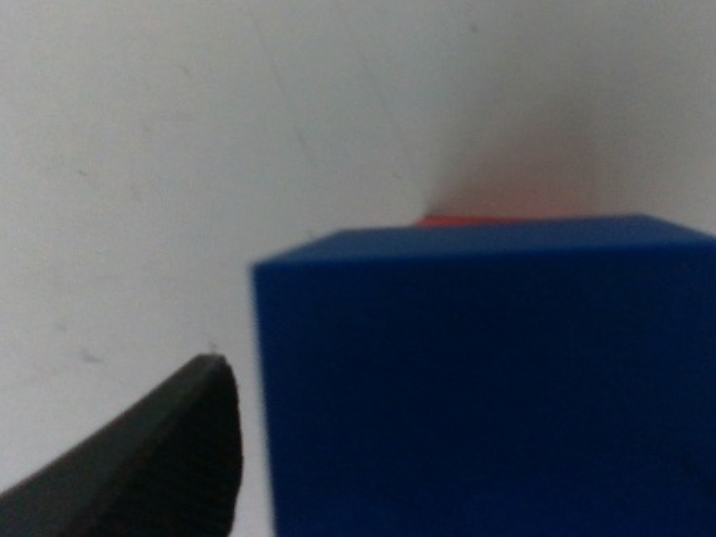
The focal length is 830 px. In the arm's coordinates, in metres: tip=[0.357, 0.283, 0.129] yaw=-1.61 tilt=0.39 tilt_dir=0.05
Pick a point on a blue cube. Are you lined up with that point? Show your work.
Blue cube: pixel (502, 372)
Spot straight below the gripper: (474, 434)
Error right in the picture ~ 0.005 m
Error up in the picture ~ 0.009 m
Picture right, in the arm's axes = (cos(yaw), sin(yaw)) = (cos(-1.61), sin(-1.61)) = (-0.039, -0.999)
Picture up, in the arm's axes = (-sin(yaw), cos(yaw)) = (0.999, -0.039)
Move = error right * picture right + error up * picture up = 0.005 * (-0.039, -0.999) + 0.009 * (0.999, -0.039) = (0.009, -0.005) m
Target = tip + move = (0.357, 0.283) + (0.009, -0.005) = (0.366, 0.278) m
Distance to move = sqrt(0.009**2 + (-0.005)**2) = 0.010 m
Lined up (within 0.02 m)? 0.010 < 0.02, so yes
